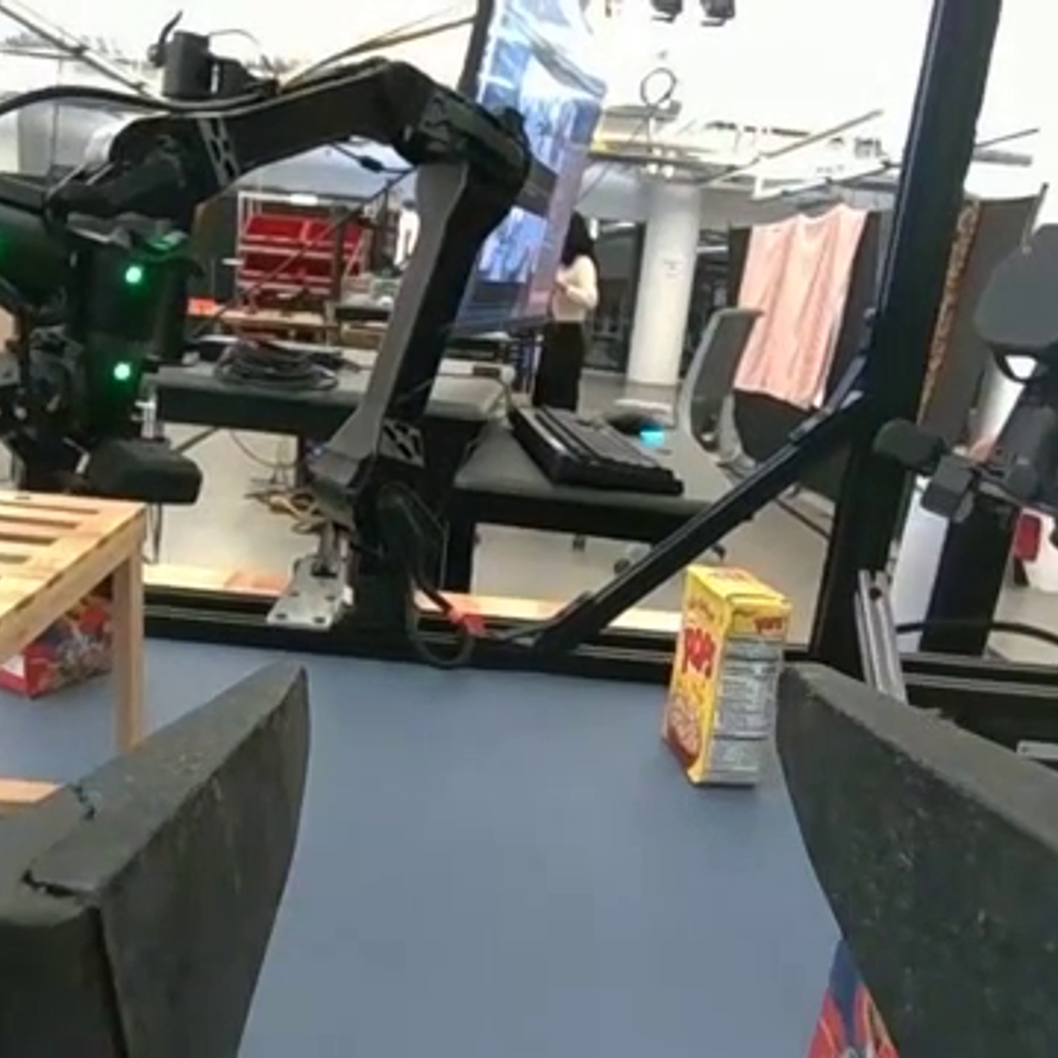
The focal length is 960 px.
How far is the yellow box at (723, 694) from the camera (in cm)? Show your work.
True span ≈ 13.0 cm
Endpoints: (712, 782), (739, 572)
Apparent span = √((739 - 712)² + (782 - 572)²) = 212 px
Distance from the camera = focal length × true span / apparent span = 960 × 13.0 / 212 = 58.9 cm
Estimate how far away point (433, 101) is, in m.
0.638
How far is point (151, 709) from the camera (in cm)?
61.4
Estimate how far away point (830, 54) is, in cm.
447.7
